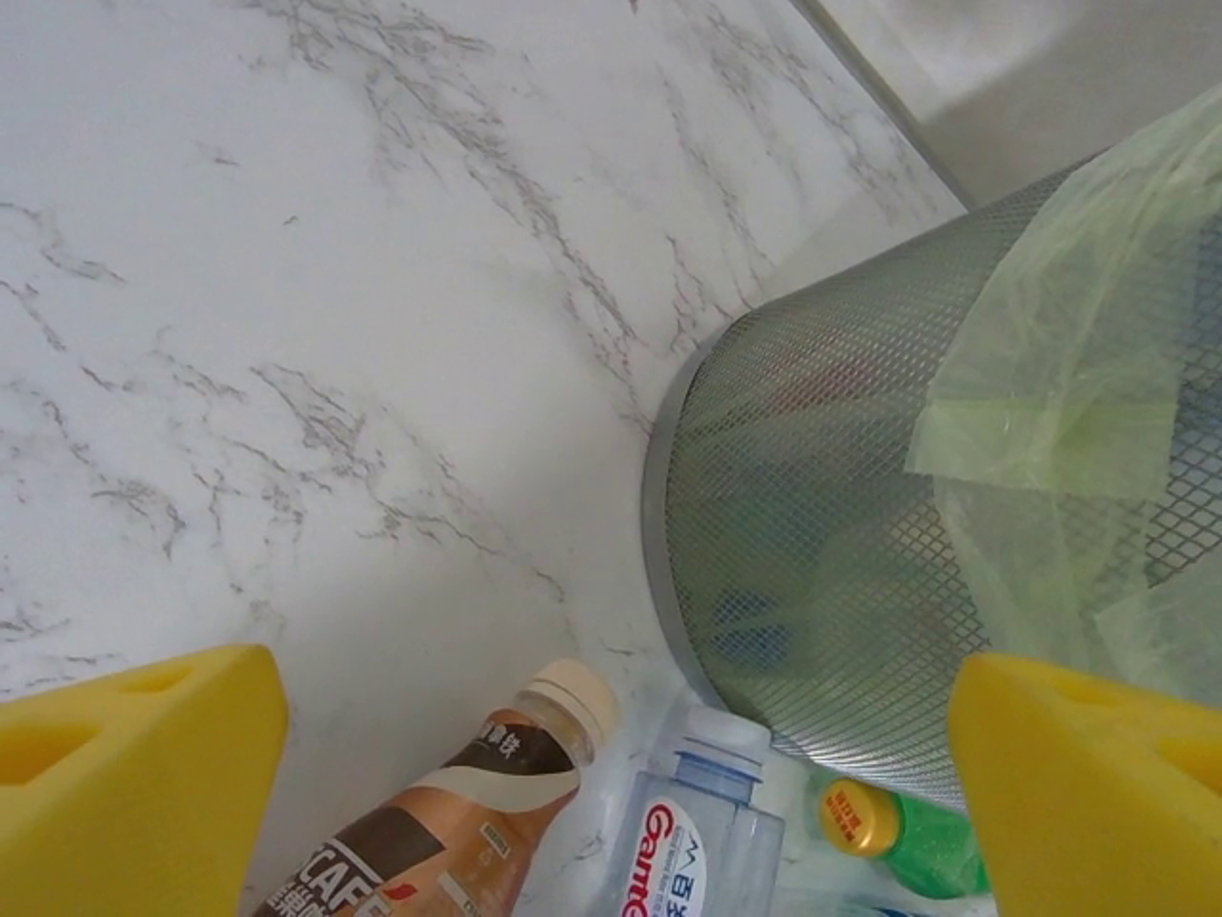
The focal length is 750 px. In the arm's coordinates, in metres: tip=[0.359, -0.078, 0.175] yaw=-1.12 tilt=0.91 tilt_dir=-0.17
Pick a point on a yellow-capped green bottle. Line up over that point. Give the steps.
Yellow-capped green bottle: pixel (923, 841)
Going straight down, the gripper lands at: (297, 628)
Error right in the picture ≈ 0.246 m
Error up in the picture ≈ -0.090 m
Picture right, in the arm's axes = (cos(yaw), sin(yaw)) = (cos(-1.12), sin(-1.12)) = (0.436, -0.900)
Picture up, in the arm's axes = (-sin(yaw), cos(yaw)) = (0.900, 0.436)
Move = error right × picture right + error up × picture up = 0.246 × (0.436, -0.900) + (-0.090) × (0.900, 0.436) = (0.026, -0.261) m
New position = tip + move = (0.359, -0.078) + (0.026, -0.261) = (0.385, -0.339) m
Length of the move = √(0.026² + (-0.261)²) = 0.262 m
Lined up to begin with (within 0.02 m)? 0.262 ≥ 0.02, so no
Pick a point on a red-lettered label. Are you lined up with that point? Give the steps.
Red-lettered label: pixel (669, 879)
Going straight down, the gripper lands at: (297, 628)
Error right in the picture ≈ 0.112 m
Error up in the picture ≈ -0.081 m
Picture right, in the arm's axes = (cos(yaw), sin(yaw)) = (cos(-1.12), sin(-1.12)) = (0.436, -0.900)
Picture up, in the arm's axes = (-sin(yaw), cos(yaw)) = (0.900, 0.436)
Move = error right × picture right + error up × picture up = 0.112 × (0.436, -0.900) + (-0.081) × (0.900, 0.436) = (-0.024, -0.136) m
New position = tip + move = (0.359, -0.078) + (-0.024, -0.136) = (0.335, -0.214) m
Length of the move = √((-0.024)² + (-0.136)²) = 0.138 m
Lined up (within 0.02 m)? 0.138 ≥ 0.02, so no
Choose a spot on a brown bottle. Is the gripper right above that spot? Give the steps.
Brown bottle: pixel (447, 849)
Going straight down, the gripper lands at: (297, 628)
Error right in the picture ≈ 0.032 m
Error up in the picture ≈ -0.056 m
Picture right, in the arm's axes = (cos(yaw), sin(yaw)) = (cos(-1.12), sin(-1.12)) = (0.436, -0.900)
Picture up, in the arm's axes = (-sin(yaw), cos(yaw)) = (0.900, 0.436)
Move = error right × picture right + error up × picture up = 0.032 × (0.436, -0.900) + (-0.056) × (0.900, 0.436) = (-0.036, -0.053) m
New position = tip + move = (0.359, -0.078) + (-0.036, -0.053) = (0.323, -0.131) m
Length of the move = √((-0.036)² + (-0.053)²) = 0.064 m
Lined up (within 0.02 m)? 0.064 ≥ 0.02, so no
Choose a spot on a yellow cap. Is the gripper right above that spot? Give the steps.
Yellow cap: pixel (860, 812)
Going straight down, the gripper lands at: (297, 628)
Error right in the picture ≈ 0.216 m
Error up in the picture ≈ -0.077 m
Picture right, in the arm's axes = (cos(yaw), sin(yaw)) = (cos(-1.12), sin(-1.12)) = (0.436, -0.900)
Picture up, in the arm's axes = (-sin(yaw), cos(yaw)) = (0.900, 0.436)
Move = error right × picture right + error up × picture up = 0.216 × (0.436, -0.900) + (-0.077) × (0.900, 0.436) = (0.025, -0.228) m
New position = tip + move = (0.359, -0.078) + (0.025, -0.228) = (0.384, -0.306) m
Length of the move = √(0.025² + (-0.228)²) = 0.229 m
Lined up (within 0.02 m)? 0.229 ≥ 0.02, so no
